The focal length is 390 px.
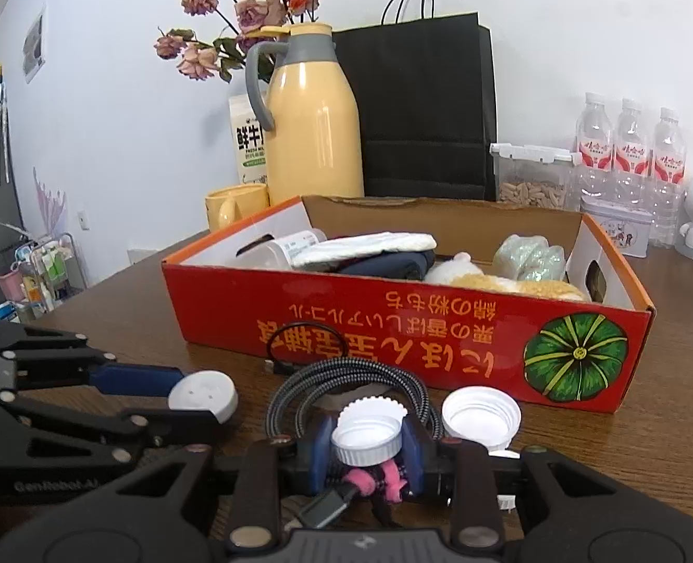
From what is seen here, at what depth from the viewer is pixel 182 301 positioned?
27.9 cm

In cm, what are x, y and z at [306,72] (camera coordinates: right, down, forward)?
(-5.5, -28.2, 46.5)

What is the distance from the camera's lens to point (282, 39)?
0.462m

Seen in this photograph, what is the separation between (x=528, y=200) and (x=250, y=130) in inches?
17.83

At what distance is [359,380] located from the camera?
0.712ft

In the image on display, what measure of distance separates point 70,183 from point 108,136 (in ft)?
1.561

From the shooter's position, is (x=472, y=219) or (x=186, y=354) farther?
(x=472, y=219)

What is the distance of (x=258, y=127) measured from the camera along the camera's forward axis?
61.6 cm

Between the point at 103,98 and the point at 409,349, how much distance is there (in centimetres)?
142.6

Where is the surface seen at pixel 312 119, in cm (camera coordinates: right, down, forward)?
(-4.5, -21.4, 47.7)

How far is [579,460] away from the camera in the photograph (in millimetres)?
157

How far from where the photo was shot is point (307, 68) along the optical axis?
18.28 inches

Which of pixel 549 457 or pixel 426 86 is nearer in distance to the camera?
pixel 549 457

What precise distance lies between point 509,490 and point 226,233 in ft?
1.042

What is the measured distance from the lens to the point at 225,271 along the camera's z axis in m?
0.246

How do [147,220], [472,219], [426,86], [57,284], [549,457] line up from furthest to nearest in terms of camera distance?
[57,284]
[147,220]
[426,86]
[472,219]
[549,457]

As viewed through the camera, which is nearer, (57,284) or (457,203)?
(457,203)

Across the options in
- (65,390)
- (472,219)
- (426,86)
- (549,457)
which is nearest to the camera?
(549,457)

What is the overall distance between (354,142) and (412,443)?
478mm

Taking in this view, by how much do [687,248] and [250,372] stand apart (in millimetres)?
633

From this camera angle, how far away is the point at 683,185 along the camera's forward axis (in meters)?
0.407

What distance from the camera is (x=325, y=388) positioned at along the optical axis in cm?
21.5

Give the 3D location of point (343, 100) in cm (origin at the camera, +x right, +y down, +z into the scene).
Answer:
(-0.6, -24.7, 48.7)
